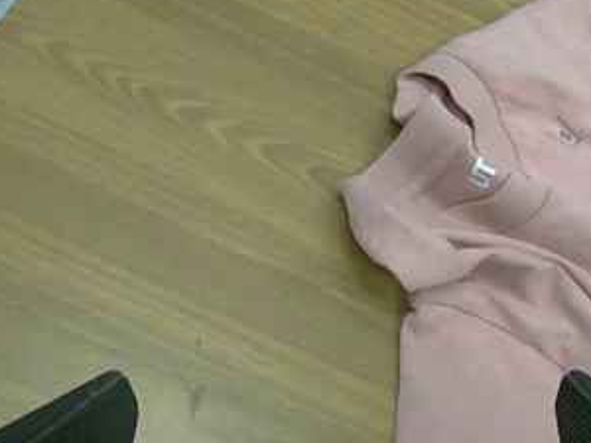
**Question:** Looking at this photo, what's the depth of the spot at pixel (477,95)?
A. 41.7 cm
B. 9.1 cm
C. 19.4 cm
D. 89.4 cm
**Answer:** A

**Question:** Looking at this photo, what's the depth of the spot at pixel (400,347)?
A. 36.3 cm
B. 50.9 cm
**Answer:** A

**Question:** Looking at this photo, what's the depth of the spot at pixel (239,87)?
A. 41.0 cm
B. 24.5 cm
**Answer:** A

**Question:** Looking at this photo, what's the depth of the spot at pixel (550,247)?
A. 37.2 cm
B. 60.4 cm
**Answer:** A

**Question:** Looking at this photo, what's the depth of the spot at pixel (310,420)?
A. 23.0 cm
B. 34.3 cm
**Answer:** B

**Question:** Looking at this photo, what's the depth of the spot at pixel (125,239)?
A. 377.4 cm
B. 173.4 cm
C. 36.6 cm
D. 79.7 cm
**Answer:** C

